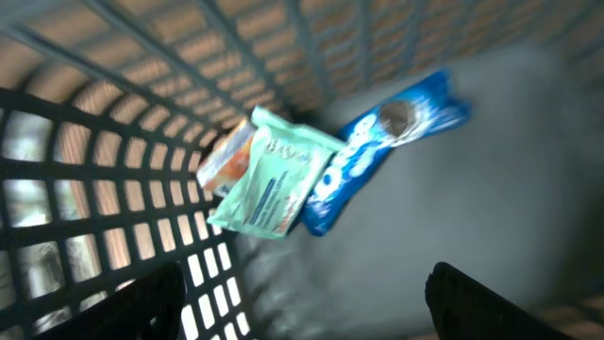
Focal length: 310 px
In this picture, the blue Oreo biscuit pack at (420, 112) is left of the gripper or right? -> It's right for the blue Oreo biscuit pack at (420, 112).
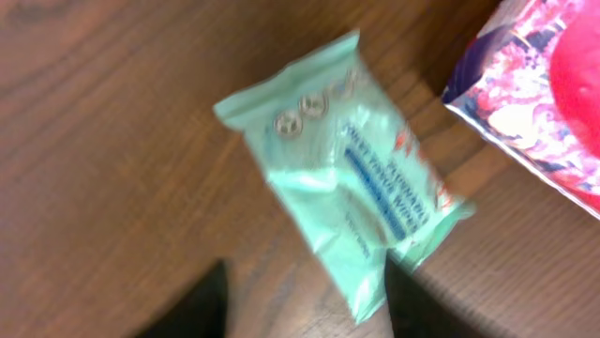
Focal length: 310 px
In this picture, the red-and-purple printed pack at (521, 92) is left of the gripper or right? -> It's right for the red-and-purple printed pack at (521, 92).
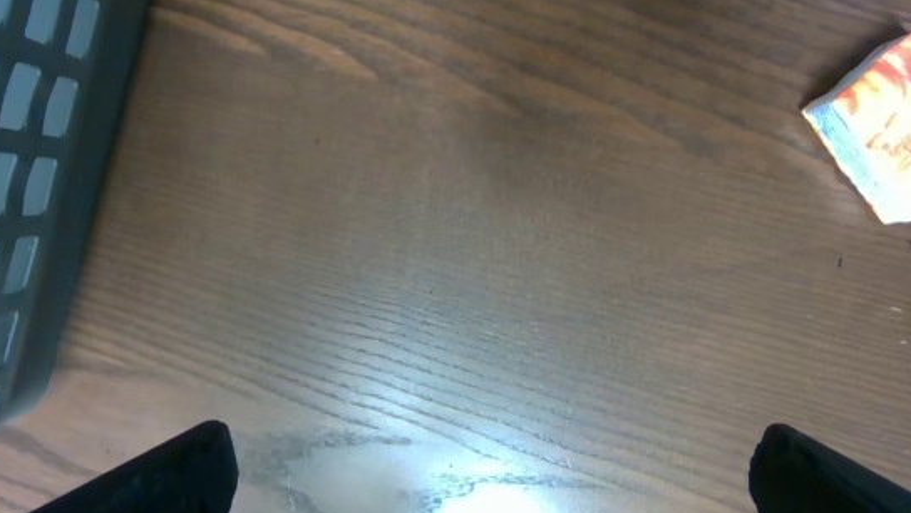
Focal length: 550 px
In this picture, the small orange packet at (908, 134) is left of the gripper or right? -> It's right for the small orange packet at (908, 134).
